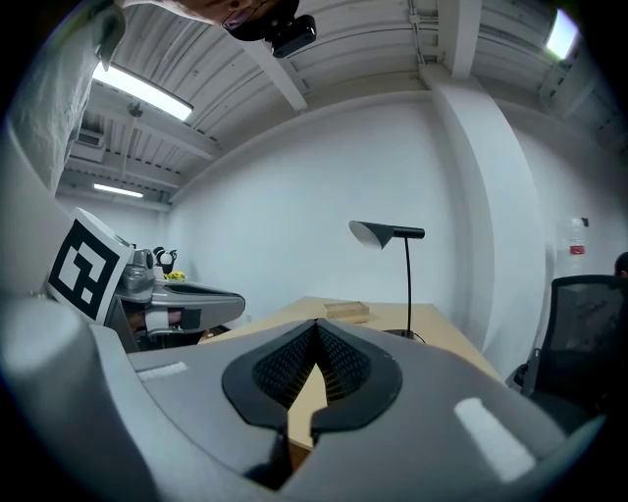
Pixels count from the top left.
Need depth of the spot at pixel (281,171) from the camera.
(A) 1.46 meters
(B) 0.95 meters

A

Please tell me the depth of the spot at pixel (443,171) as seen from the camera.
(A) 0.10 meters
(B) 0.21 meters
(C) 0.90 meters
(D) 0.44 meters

C

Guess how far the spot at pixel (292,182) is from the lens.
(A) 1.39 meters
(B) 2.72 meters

A

